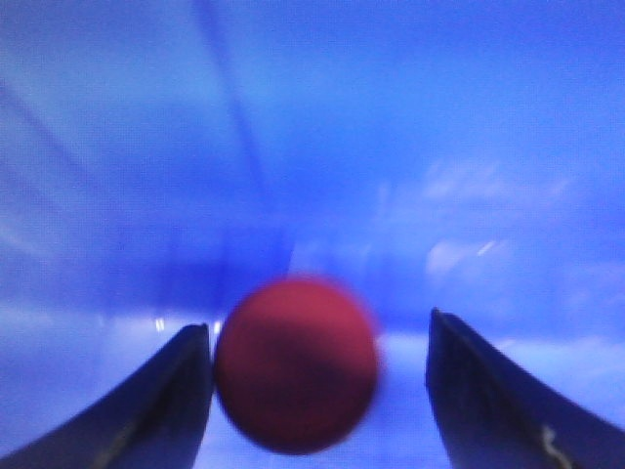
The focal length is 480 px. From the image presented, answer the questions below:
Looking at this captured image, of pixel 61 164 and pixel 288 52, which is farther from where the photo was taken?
pixel 61 164

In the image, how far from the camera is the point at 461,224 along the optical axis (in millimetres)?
191

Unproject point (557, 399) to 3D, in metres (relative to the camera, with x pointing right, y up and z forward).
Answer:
(0.039, -0.028, 0.077)

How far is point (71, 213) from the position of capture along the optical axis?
0.206 metres

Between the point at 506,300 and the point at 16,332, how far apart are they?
0.629 feet

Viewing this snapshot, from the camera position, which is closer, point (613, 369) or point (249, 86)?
point (249, 86)

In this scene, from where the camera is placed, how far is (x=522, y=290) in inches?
7.39

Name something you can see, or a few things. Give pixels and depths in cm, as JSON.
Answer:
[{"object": "red button", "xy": [296, 364], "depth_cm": 10.9}]

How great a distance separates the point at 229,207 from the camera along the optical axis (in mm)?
192

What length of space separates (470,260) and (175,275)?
119 millimetres

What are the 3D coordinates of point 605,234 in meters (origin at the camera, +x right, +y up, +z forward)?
(0.117, -0.005, 0.192)

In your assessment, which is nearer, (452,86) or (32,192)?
(452,86)

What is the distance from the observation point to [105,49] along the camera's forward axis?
0.387 ft

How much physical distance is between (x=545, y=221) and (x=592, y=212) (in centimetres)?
1.6

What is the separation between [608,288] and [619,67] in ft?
0.343

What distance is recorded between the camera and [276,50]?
114 mm

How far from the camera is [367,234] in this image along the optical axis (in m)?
0.197

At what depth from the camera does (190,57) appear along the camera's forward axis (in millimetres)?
119
